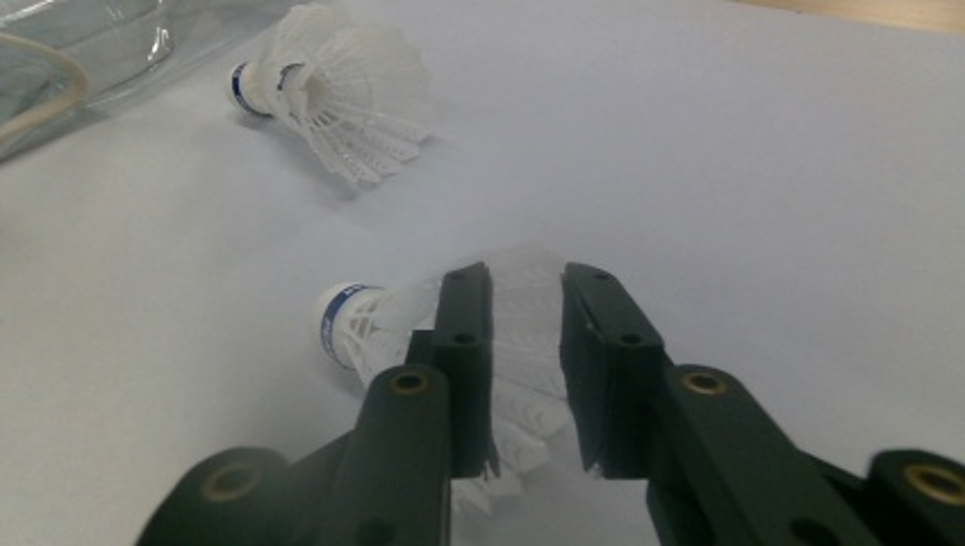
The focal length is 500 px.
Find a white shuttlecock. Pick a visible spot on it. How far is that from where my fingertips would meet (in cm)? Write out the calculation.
Where the fingertips would meet: pixel (520, 310), depth: about 11.2 cm
White shuttlecock: pixel (342, 112), depth: about 23.5 cm
Ahead = object depth - fingertip depth = 23.5 - 11.2 = 12.3 cm
Right of the fingertips: about -7.5 cm
Down from the fingertips: about -8.5 cm
Total distance = sqrt(ahead^2 + right^2 + down^2) = sqrt(12.3^2 + (-7.5)^2 + (-8.5)^2) = 16.7 cm
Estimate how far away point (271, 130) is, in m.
0.252
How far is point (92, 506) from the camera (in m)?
0.141
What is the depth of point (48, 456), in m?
0.152
